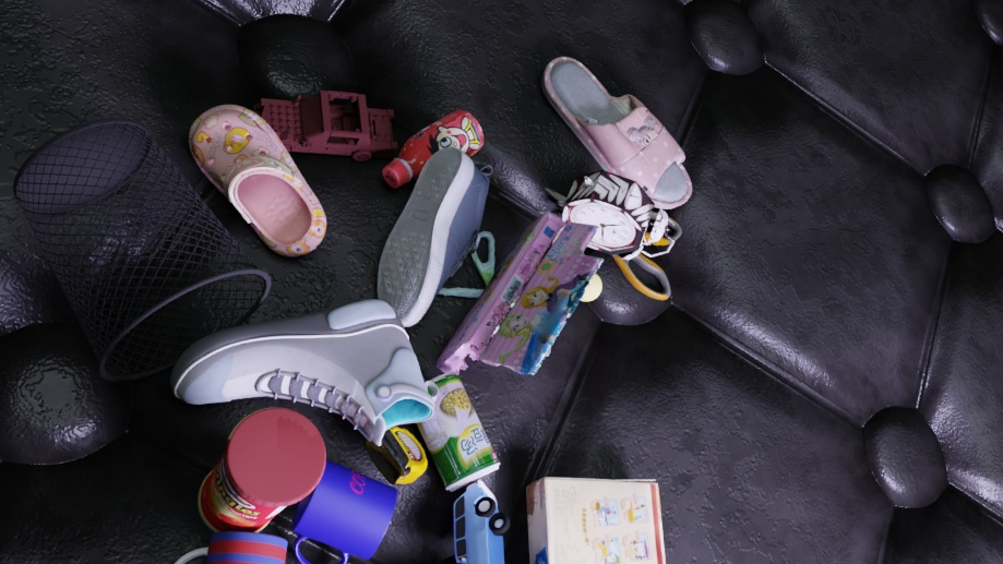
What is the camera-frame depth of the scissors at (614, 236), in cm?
135.0
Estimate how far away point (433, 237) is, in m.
1.162
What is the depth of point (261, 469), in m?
0.907
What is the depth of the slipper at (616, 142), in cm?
140.3
